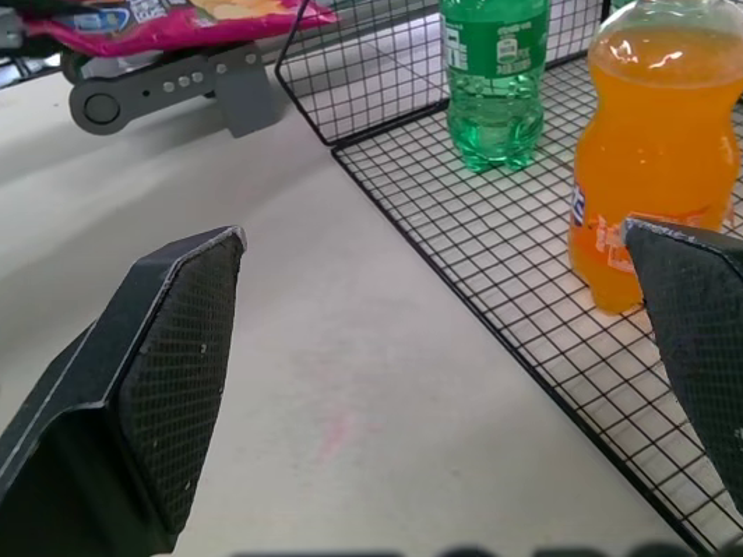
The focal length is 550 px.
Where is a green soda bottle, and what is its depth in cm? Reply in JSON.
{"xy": [493, 34], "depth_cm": 31.0}
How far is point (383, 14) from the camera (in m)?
0.480
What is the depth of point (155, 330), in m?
0.067
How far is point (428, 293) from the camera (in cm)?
28.7
